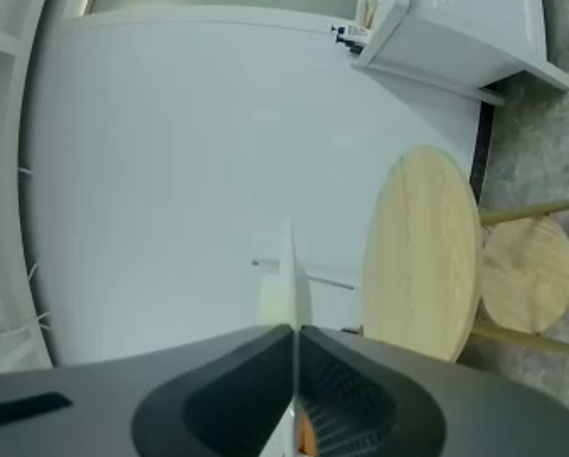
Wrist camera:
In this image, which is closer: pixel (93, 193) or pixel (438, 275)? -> pixel (438, 275)
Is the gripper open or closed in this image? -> The gripper appears to be closed.
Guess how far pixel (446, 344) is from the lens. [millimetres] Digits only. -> 341
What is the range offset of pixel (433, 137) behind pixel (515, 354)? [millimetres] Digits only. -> 322
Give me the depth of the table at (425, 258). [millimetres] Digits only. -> 458
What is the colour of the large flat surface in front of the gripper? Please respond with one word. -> White
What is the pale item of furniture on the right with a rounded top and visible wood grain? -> A wooden stool or small table
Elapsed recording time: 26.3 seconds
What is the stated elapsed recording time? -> The stated elapsed recording time is 26.3 seconds.
